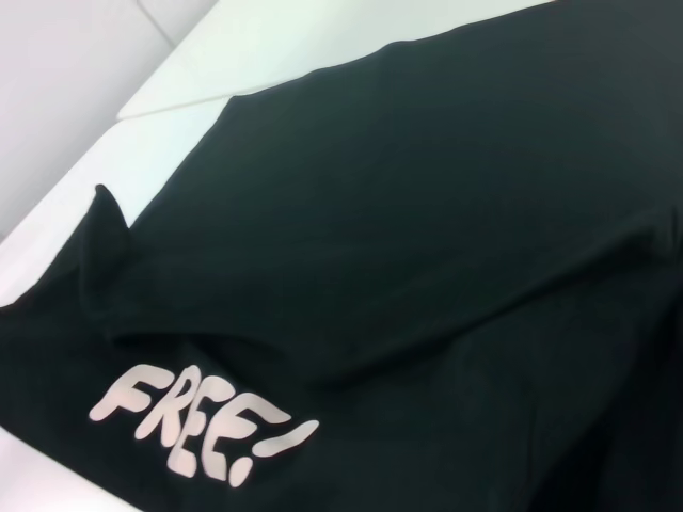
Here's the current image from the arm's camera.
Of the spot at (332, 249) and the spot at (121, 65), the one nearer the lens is the spot at (332, 249).
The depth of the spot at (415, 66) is 52.4 centimeters.
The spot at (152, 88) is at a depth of 94.8 centimeters.
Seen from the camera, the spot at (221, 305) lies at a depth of 43.1 centimeters.
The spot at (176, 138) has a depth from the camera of 74.0 centimeters.
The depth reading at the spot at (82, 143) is 97.6 centimeters.
